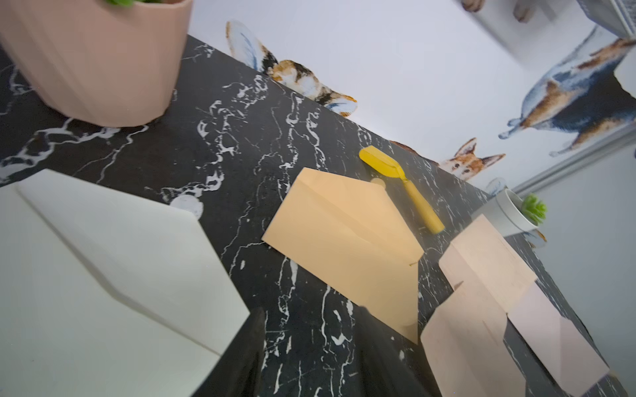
[request] Estimate the distance between the fingertips and the paper seen at 339,228. Give it in centimeters.
[reply] It's 21.1 cm.
[request] Estimate the distance between the fingertips and the envelope seen at 473,367. Give it in centimeters.
[reply] It's 32.5 cm.
